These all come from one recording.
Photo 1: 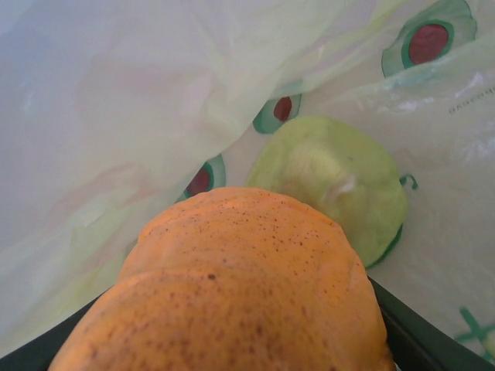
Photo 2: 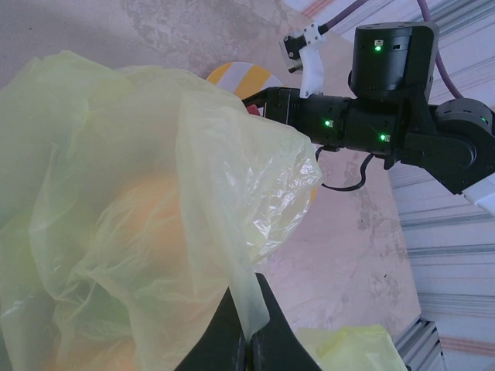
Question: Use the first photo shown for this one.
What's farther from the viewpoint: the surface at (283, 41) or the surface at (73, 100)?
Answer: The surface at (73, 100)

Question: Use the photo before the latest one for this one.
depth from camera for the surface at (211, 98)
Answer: Approximately 0.244 metres

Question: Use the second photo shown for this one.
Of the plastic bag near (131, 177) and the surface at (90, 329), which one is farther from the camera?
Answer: The plastic bag near (131, 177)

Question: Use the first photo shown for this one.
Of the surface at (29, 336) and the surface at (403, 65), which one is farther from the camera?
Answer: The surface at (29, 336)

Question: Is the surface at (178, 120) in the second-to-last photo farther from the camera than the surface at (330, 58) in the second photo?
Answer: No

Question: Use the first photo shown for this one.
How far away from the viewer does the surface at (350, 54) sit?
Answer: Approximately 0.205 metres

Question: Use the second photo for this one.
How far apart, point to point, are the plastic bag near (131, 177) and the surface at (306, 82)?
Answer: Approximately 0.209 metres

